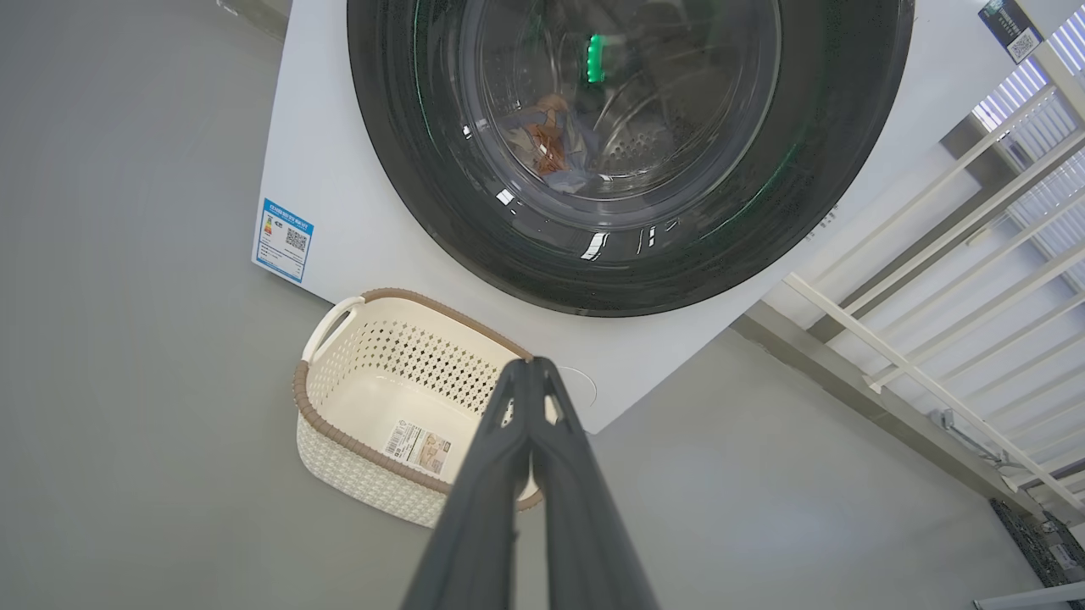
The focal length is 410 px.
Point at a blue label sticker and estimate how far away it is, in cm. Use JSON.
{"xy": [284, 230], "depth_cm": 53.1}
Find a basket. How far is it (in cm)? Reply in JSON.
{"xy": [397, 371], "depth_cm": 57.8}
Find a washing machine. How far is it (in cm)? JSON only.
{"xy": [574, 163], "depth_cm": 51.2}
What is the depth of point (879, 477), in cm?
122.5
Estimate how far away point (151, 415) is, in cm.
40.3
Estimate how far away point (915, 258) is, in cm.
128.8
